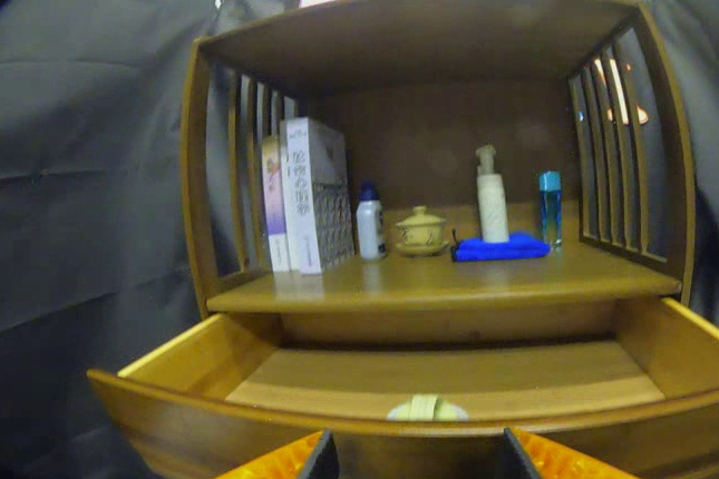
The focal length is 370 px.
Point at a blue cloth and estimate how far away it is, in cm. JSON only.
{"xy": [522, 247], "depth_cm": 50.5}
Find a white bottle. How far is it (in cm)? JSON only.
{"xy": [487, 181], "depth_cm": 56.4}
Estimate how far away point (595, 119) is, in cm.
47.6
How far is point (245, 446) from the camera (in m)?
0.175
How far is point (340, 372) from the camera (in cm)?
42.4
